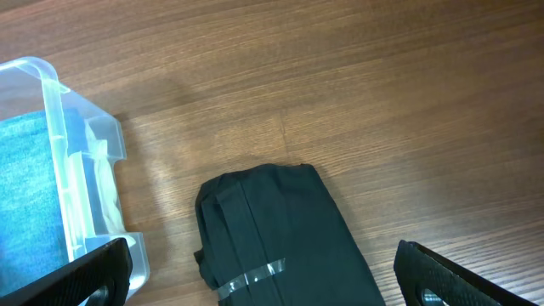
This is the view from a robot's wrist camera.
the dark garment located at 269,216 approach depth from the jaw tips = 18.5 cm
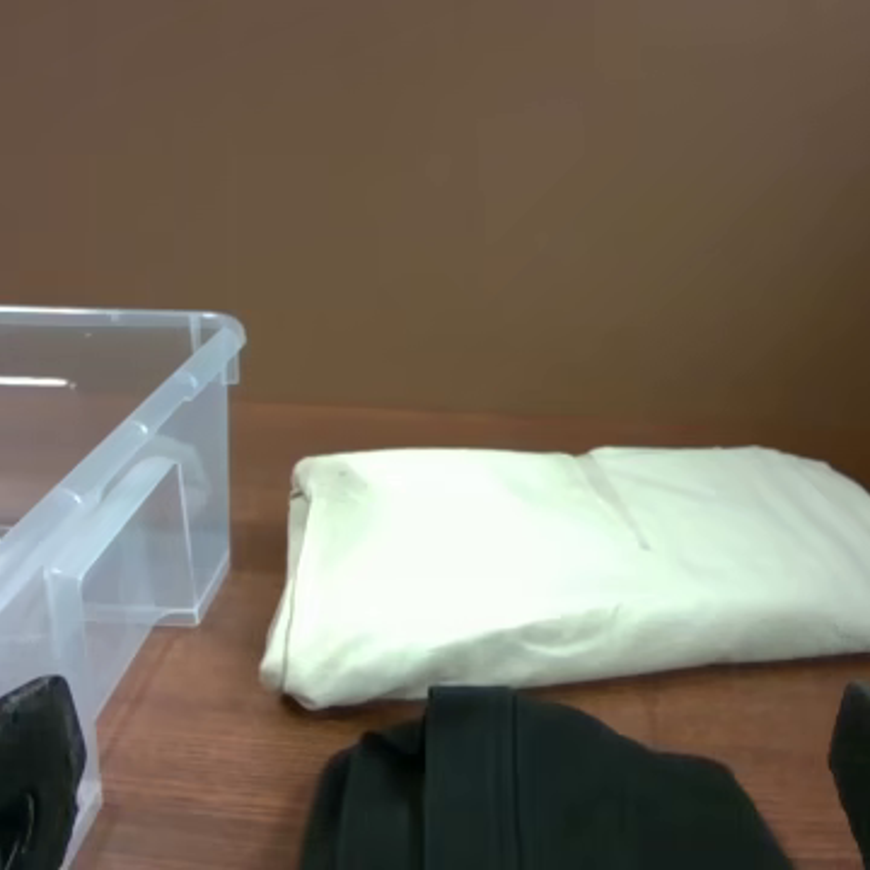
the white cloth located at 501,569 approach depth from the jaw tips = 23.8 cm
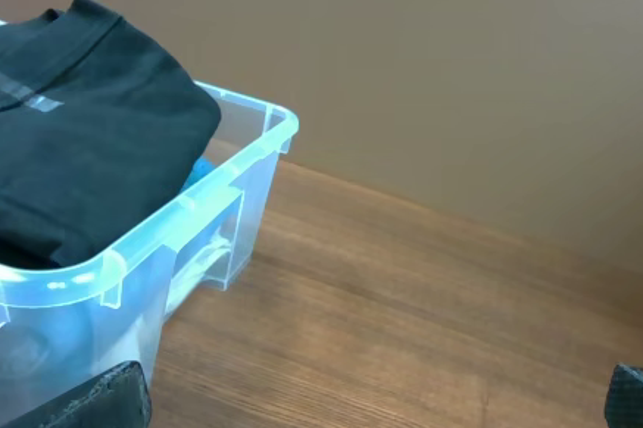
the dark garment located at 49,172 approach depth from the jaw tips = 14.7 cm
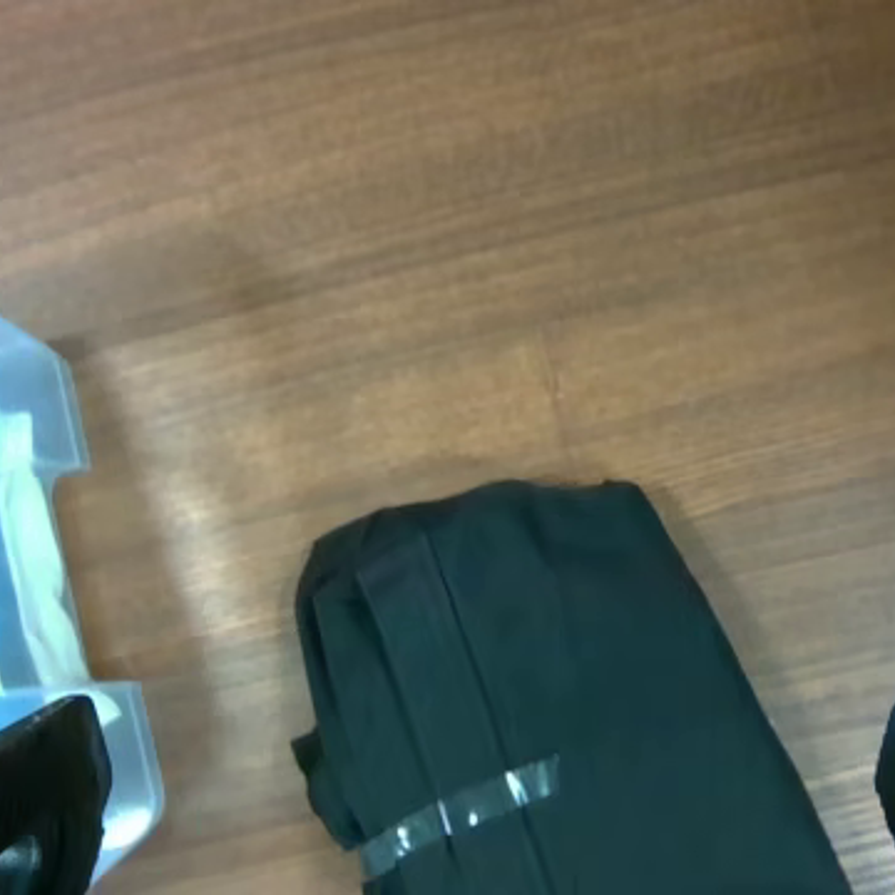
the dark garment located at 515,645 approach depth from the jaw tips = 18.2 cm
